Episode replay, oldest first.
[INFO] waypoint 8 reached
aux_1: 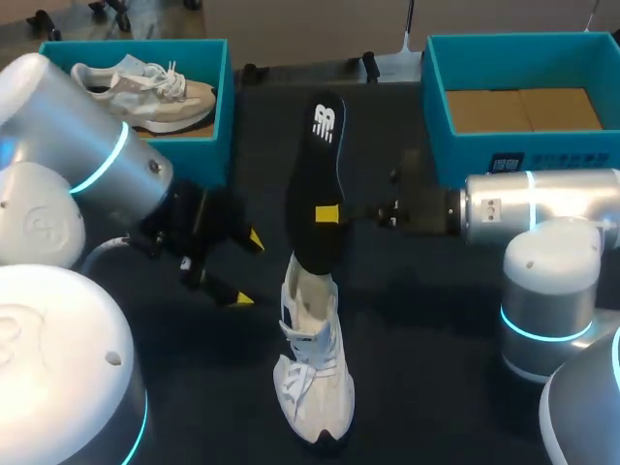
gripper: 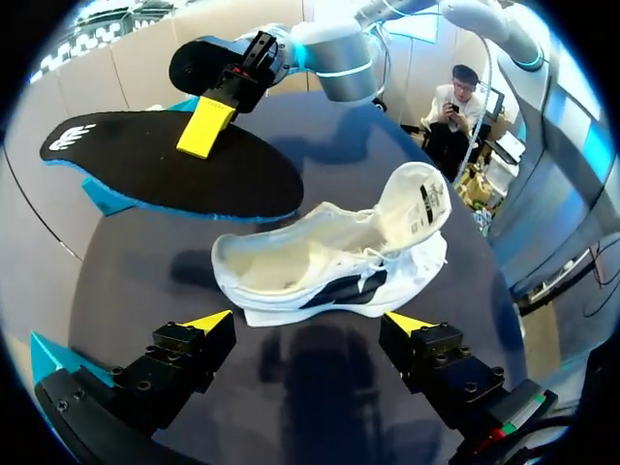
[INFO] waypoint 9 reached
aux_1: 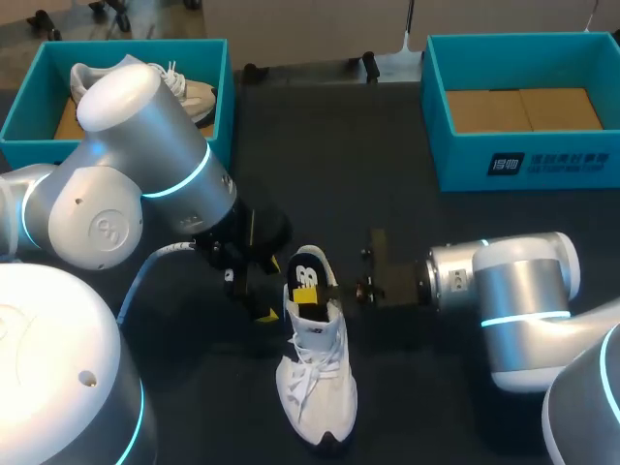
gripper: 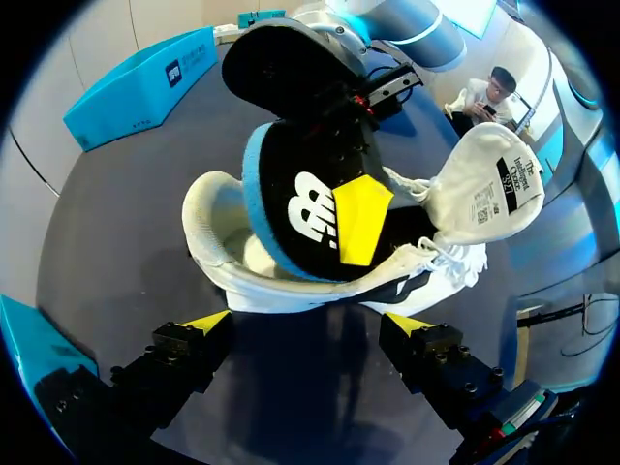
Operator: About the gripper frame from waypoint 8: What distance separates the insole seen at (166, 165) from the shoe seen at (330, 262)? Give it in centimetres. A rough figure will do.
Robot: 14 centimeters
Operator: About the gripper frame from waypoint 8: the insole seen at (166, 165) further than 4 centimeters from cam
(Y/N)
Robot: Y
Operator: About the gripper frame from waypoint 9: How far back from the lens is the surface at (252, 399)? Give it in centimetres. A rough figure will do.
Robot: 14 centimeters
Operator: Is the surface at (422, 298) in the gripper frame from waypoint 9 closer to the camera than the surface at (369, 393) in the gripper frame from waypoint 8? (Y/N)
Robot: Y
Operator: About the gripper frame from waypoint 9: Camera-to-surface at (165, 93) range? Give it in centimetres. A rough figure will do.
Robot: 25 centimeters
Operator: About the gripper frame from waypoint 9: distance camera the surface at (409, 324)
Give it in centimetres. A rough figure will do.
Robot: 9 centimeters
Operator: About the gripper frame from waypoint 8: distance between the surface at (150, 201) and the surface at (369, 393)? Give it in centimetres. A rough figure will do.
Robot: 27 centimeters
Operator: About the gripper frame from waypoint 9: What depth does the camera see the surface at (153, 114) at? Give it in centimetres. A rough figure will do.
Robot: 24 centimeters
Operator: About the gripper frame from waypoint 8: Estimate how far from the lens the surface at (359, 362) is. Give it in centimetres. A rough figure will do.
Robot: 21 centimeters
